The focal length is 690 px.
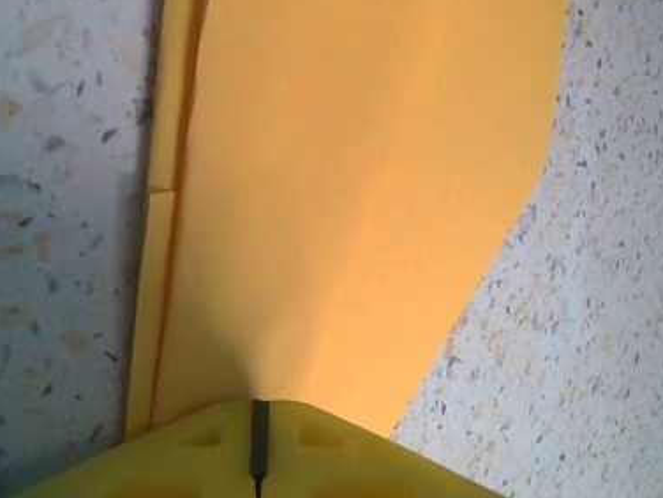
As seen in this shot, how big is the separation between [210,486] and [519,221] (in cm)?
9.6

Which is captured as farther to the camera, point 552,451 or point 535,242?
point 552,451

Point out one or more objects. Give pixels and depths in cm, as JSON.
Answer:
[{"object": "layered orange paper", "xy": [372, 82], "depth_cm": 10.1}]

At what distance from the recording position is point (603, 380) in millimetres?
200

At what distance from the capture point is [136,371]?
3.19 inches

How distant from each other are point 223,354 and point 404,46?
53 mm

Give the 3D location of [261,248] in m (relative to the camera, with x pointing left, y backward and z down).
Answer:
(0.009, -0.091, 0.000)

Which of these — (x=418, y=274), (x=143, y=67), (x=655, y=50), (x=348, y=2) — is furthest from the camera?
(x=655, y=50)

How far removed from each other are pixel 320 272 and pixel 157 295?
0.028 m

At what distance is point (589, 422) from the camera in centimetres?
19.9

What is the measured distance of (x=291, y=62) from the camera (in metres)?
0.088

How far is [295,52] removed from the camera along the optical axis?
88 millimetres

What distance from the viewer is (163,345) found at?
82 millimetres

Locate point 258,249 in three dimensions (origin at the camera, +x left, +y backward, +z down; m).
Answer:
(0.010, -0.091, 0.000)

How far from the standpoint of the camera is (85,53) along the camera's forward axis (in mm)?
67

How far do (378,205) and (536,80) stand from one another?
5.2cm

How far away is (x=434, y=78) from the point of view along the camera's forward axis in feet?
0.369

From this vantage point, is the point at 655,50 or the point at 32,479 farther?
the point at 655,50
